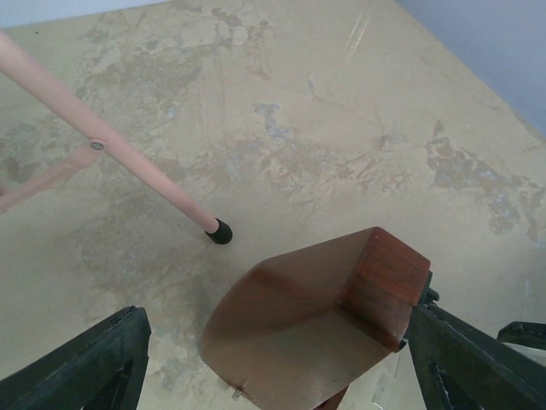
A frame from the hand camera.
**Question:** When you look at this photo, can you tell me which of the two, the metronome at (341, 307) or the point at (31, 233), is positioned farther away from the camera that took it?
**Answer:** point at (31, 233)

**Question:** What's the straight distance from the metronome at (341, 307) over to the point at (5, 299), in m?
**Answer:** 0.277

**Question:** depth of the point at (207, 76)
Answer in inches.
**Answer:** 16.3

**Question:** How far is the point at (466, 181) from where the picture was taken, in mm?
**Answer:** 423

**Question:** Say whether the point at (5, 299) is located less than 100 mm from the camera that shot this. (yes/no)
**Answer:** no

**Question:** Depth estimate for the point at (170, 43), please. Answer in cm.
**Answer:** 42.7

